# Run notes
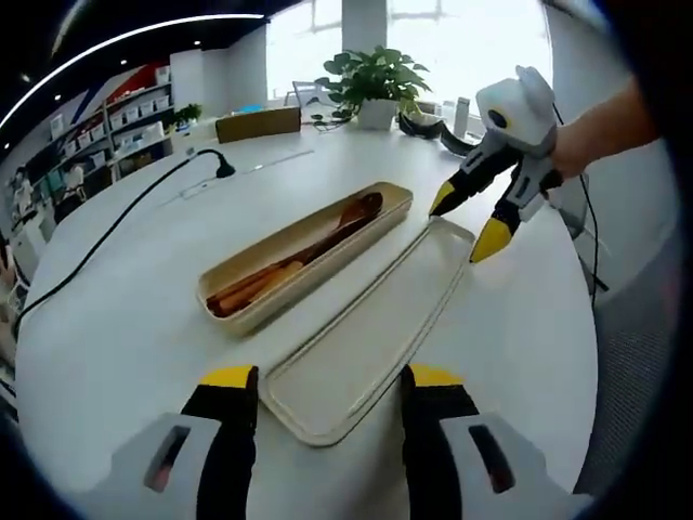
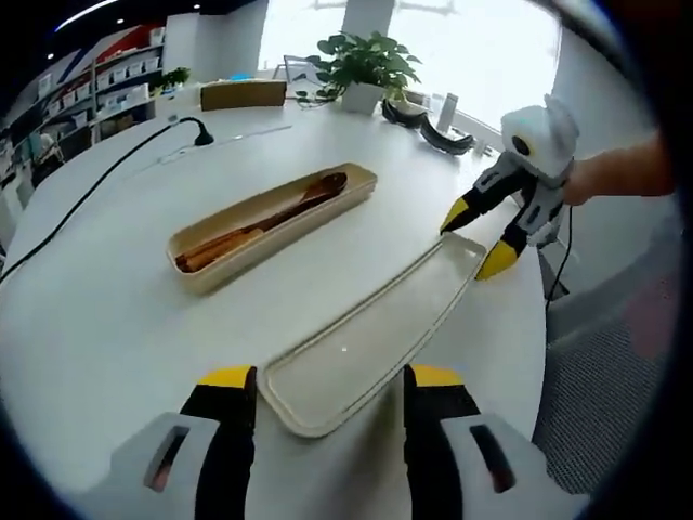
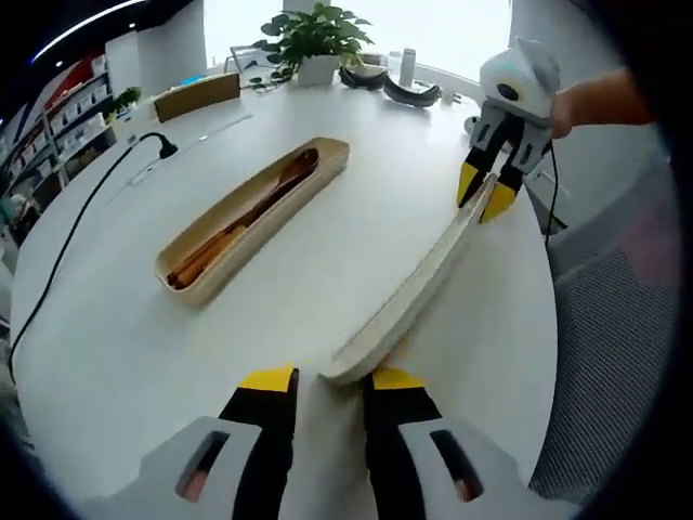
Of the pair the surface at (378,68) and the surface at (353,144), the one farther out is the surface at (378,68).
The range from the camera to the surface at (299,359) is 12.7 centimeters.
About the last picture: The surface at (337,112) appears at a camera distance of 41.5 centimeters.
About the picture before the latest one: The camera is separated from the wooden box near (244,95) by 57.1 centimeters.
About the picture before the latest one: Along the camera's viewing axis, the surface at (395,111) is 71.1 centimeters out.
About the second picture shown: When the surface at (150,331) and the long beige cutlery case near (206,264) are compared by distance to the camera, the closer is the surface at (150,331).
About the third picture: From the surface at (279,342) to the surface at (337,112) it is 46.9 centimeters.
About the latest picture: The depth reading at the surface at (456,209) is 22.6 centimeters.
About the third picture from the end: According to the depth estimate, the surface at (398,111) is 72.9 centimeters from the camera.
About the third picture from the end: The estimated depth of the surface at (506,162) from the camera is 18.2 centimeters.
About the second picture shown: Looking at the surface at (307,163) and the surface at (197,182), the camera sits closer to the surface at (197,182).
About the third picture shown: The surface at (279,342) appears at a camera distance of 13.2 centimeters.
